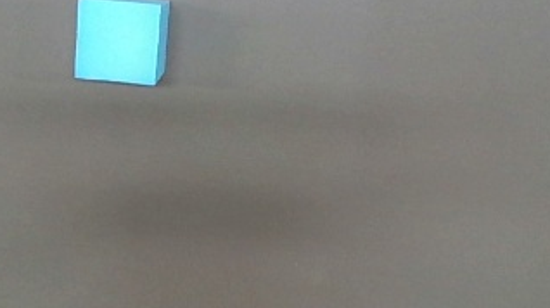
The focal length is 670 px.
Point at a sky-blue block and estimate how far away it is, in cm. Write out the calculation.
Location: (123, 38)
Edge pixels: (76, 37), (166, 43)
Size in the image = sqrt((166 - 76)**2 + (43 - 37)**2) = 90 px
Physical size ~ 6.4 cm
Depth = focal length * physical size / size in the image = 670 * 6.4 / 90 = 47.6 cm
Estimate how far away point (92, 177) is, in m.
0.571
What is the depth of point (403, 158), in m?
0.572
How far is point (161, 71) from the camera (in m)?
0.517
